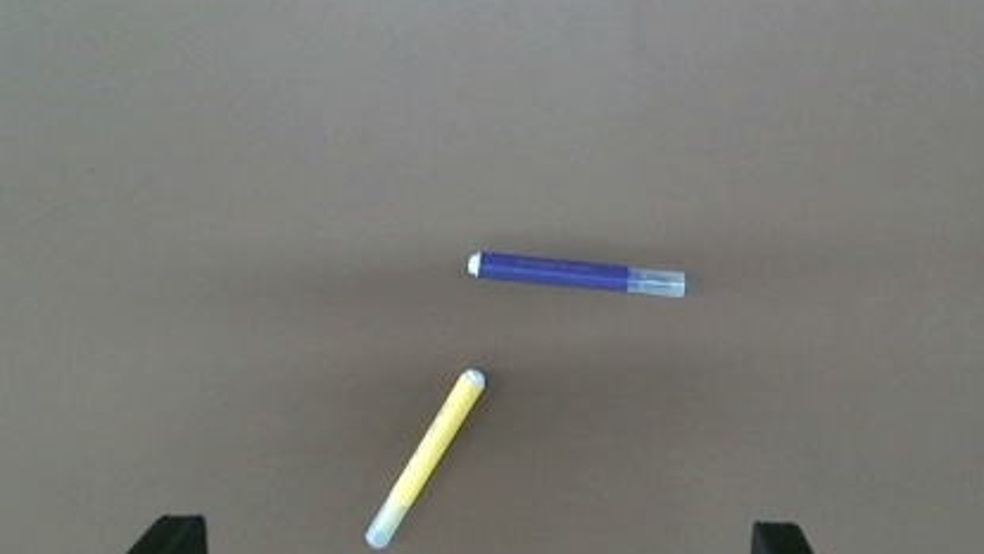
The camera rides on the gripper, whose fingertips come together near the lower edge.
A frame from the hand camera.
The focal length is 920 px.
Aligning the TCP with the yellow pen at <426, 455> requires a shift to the left.
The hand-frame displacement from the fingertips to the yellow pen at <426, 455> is 61 mm left, 137 mm down and 399 mm forward.
